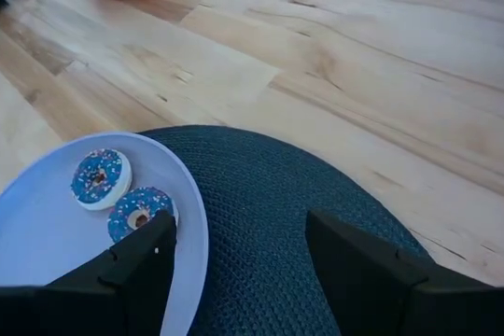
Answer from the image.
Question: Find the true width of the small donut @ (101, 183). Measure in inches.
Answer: 1.9 in.

